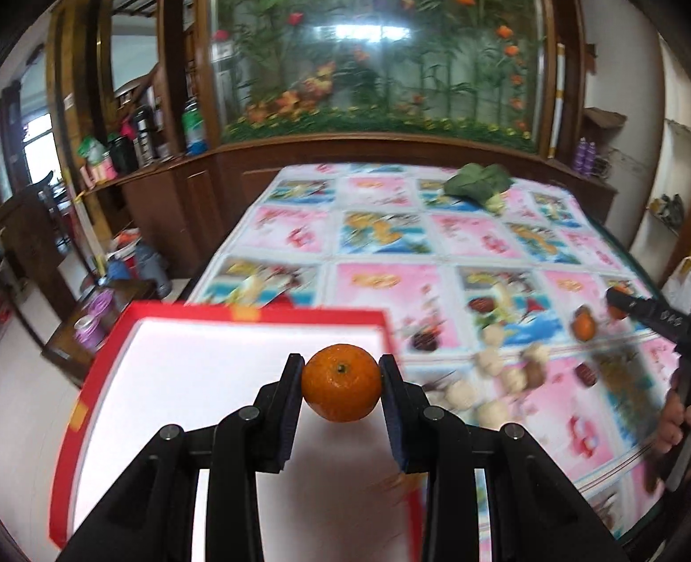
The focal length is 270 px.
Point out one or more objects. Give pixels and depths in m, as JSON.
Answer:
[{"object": "red-rimmed box", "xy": [379, 316], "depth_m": 0.224}, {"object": "small mandarin", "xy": [342, 382], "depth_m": 0.092}]

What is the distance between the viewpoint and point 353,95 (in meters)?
1.06

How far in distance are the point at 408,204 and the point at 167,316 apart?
39.9 centimetres

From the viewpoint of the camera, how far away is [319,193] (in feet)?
1.58

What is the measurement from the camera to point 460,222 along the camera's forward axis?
404 mm

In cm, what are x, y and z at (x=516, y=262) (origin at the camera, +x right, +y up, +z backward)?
(23.1, 2.6, -31.8)

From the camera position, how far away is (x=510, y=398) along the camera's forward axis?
17.7 centimetres

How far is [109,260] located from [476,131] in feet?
6.84

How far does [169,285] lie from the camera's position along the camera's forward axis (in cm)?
135.5

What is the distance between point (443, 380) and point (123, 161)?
1.64 meters

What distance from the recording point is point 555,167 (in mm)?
1022

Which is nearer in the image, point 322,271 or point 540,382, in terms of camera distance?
point 540,382

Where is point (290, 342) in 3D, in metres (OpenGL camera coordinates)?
(-0.046, -0.051, -0.220)

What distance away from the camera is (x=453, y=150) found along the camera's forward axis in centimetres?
109.3

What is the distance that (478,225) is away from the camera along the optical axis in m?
0.40

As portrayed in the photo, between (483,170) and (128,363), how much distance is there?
58.3 centimetres

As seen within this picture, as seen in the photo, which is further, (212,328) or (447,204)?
(447,204)

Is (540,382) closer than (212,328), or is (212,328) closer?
(540,382)
